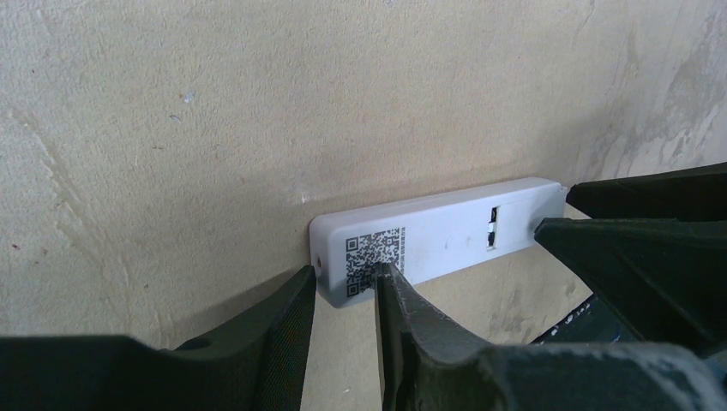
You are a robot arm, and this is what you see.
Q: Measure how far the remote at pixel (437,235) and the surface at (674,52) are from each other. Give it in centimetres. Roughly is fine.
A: 29
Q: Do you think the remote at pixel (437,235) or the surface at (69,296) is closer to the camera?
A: surface at (69,296)
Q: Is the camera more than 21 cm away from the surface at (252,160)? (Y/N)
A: N.
